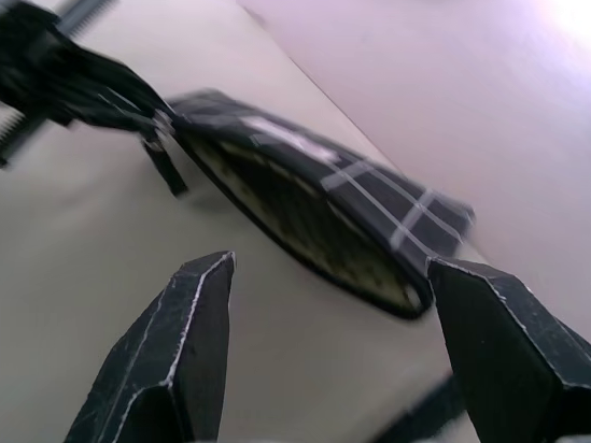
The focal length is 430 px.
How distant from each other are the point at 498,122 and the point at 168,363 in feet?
1.051

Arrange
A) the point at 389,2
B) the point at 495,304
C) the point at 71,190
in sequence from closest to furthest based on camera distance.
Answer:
the point at 495,304 → the point at 71,190 → the point at 389,2

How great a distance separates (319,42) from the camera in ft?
1.176

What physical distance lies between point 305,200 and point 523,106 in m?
0.225

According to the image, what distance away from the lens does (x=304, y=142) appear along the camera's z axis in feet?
0.710

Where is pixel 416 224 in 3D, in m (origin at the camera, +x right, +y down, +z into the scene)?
(0.055, 0.001, 0.195)

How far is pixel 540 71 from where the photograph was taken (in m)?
0.351

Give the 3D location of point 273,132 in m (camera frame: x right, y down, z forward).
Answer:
(-0.011, -0.045, 0.218)

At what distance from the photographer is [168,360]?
0.199 ft

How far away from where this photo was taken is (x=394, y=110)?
315 mm

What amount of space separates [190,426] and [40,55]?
0.222m

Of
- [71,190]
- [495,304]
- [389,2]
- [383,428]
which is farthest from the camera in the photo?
[389,2]

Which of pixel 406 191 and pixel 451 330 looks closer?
pixel 451 330

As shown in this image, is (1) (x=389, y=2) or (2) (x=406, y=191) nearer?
(2) (x=406, y=191)

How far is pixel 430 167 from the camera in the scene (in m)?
0.285

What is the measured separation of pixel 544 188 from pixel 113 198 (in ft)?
0.904

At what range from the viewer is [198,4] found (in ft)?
1.267

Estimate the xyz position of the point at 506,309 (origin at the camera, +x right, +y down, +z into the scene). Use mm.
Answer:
(35, 14, 69)

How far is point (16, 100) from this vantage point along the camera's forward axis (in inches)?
8.87

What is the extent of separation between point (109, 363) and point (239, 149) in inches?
6.39

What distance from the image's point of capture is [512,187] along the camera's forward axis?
0.278 meters

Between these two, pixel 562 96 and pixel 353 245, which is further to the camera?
pixel 562 96
